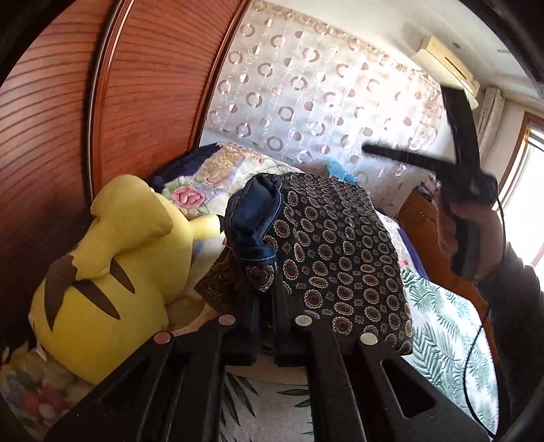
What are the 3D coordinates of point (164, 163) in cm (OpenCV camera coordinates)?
(-45.1, -28.4, 81.2)

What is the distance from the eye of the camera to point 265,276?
0.104 m

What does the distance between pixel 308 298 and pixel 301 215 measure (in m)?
0.073

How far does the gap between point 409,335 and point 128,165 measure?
78.9cm

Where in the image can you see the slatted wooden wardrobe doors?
(51, 136)

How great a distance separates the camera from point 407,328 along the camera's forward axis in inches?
4.67

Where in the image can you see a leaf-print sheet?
(449,340)

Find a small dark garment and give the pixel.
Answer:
[333, 252]

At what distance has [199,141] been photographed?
1.020 metres

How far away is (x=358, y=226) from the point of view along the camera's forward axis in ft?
0.620

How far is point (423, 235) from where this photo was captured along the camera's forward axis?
4.925ft

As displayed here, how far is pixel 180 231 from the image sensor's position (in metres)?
0.366

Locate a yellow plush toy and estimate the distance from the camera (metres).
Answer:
[112,272], 0.239 metres

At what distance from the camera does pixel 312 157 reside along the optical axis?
71.50 inches

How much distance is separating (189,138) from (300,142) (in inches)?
43.68

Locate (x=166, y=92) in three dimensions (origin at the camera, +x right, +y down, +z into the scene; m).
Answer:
(-0.360, -0.486, 0.574)

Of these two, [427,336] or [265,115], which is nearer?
[427,336]

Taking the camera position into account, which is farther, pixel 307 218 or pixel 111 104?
pixel 111 104

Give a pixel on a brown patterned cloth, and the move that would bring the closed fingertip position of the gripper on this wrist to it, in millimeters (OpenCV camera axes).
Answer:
(221, 282), offset (-31, 2, 8)

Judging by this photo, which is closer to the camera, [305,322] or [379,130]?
[305,322]

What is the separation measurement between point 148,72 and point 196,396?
0.717m

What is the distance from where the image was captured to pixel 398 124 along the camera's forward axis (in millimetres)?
1476
